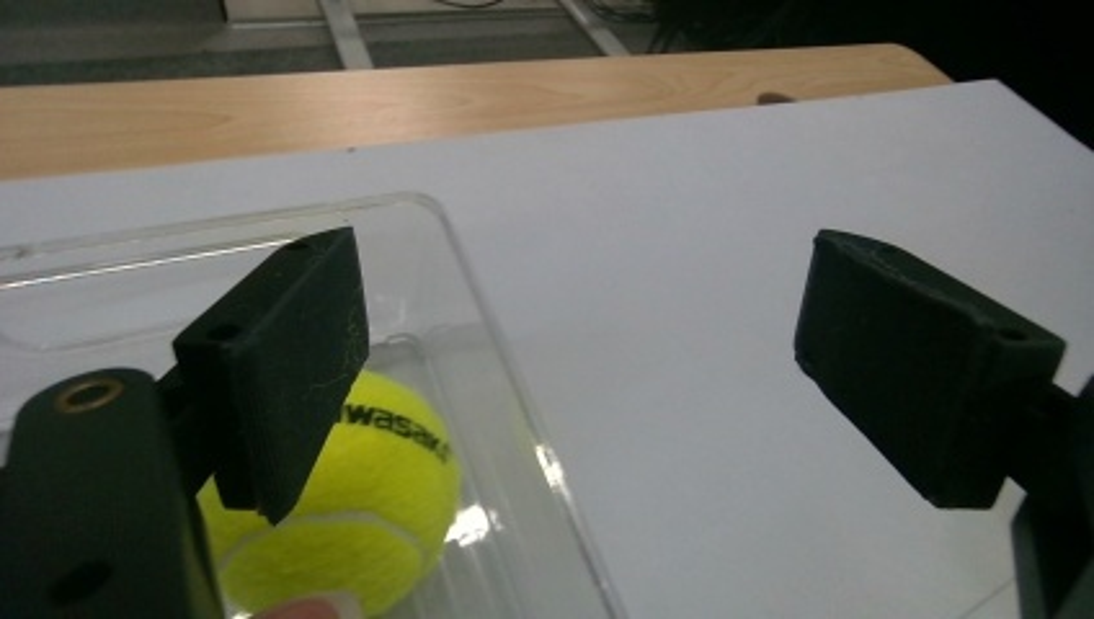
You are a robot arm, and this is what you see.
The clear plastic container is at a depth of 19.1 centimeters.
